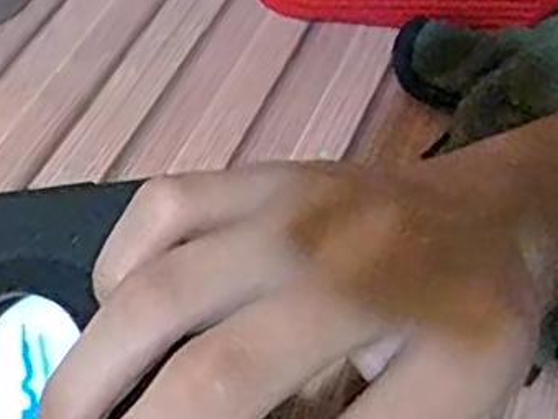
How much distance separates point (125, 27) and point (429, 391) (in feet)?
0.921

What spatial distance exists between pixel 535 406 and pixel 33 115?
0.769 ft

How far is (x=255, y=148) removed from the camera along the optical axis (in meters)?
0.396

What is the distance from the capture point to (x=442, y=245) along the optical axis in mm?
211

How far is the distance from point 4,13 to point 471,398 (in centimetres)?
31.5

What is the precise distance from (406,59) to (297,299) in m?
0.233

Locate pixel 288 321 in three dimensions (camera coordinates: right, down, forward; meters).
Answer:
(0.002, 0.022, 0.192)

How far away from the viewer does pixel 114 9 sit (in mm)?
435

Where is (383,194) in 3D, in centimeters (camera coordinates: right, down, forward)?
(2.5, -0.4, 21.8)

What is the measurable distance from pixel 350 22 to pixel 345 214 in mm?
229

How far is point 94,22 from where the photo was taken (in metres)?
0.431

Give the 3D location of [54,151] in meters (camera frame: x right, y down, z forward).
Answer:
(-0.092, -0.024, 0.392)

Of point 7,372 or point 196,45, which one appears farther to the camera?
point 196,45

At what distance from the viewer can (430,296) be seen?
0.204 metres

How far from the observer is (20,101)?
0.408 meters

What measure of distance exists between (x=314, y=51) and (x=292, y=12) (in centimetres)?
2.2

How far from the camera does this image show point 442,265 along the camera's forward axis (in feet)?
0.685

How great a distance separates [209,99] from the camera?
0.406 m

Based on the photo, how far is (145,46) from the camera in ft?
1.386
